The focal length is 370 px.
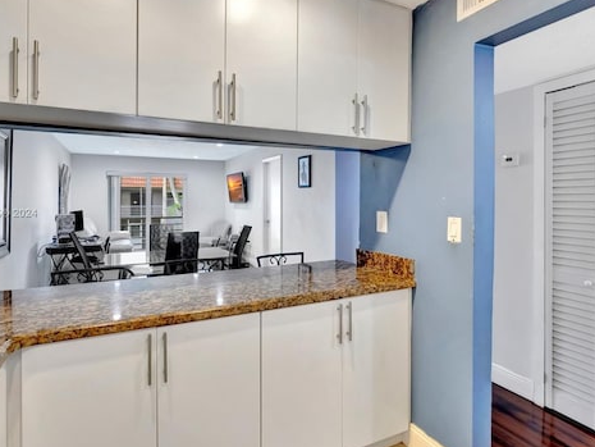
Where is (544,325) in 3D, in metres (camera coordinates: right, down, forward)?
(1.62, 0.67, 2.51)

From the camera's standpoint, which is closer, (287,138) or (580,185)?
(287,138)

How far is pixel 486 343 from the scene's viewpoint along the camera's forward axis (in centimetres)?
176

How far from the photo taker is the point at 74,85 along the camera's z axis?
4.05 feet

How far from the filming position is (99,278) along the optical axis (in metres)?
3.94

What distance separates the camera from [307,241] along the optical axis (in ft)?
15.2

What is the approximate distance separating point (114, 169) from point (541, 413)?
8.46 m

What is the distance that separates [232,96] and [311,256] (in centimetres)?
320

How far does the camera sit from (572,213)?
2.35 metres

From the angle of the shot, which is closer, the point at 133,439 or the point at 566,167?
the point at 133,439

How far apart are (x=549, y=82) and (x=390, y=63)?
1257 millimetres

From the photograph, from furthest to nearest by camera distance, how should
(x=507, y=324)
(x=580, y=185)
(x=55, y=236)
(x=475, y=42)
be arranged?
(x=55, y=236)
(x=507, y=324)
(x=580, y=185)
(x=475, y=42)

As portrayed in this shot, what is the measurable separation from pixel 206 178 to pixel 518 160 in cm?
758

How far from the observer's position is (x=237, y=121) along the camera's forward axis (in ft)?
5.02

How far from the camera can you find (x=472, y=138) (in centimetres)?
170

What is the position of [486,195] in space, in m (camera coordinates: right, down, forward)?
(0.87, -0.13, 1.73)

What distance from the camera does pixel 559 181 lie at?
7.89 feet

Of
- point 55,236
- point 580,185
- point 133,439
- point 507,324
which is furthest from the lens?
point 55,236

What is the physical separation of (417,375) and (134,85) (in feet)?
6.28

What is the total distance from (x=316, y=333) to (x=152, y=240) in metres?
4.74

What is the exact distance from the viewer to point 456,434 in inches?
70.1

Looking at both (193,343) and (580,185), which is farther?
(580,185)

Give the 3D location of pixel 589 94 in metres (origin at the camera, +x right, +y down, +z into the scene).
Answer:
(1.72, -0.77, 2.24)
